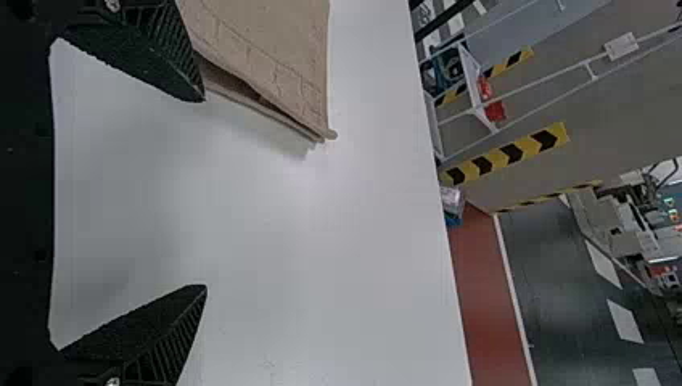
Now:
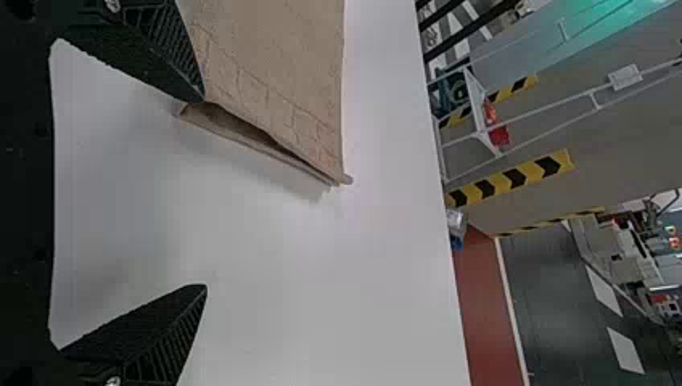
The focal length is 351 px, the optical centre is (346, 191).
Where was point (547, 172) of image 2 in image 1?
[544, 146]
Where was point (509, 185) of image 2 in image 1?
[506, 161]
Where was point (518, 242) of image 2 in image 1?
[517, 218]
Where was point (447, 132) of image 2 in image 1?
[443, 110]
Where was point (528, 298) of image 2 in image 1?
[528, 273]
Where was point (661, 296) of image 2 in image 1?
[660, 268]
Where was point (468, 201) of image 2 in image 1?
[466, 179]
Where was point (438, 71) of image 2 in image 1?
[432, 49]
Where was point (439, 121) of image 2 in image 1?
[435, 99]
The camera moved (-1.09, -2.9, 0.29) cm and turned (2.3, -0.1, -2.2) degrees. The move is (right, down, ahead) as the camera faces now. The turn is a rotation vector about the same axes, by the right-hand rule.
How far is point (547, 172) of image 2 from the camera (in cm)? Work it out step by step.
In image 1: (544, 146)
Lens distortion: small
Corrected for the turn = (544, 146) rotated by (-2.3, 0.1, 2.2) degrees = (545, 168)
Parallax in y = 168 - 172 = -4 px, too small to triangulate
Estimated depth: about 200.6 cm
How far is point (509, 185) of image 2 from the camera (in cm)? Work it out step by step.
In image 1: (506, 161)
Lens distortion: small
Corrected for the turn = (506, 161) rotated by (-2.3, 0.1, 2.2) degrees = (507, 181)
Parallax in y = 181 - 185 = -4 px, too small to triangulate
Estimated depth: about 215.1 cm
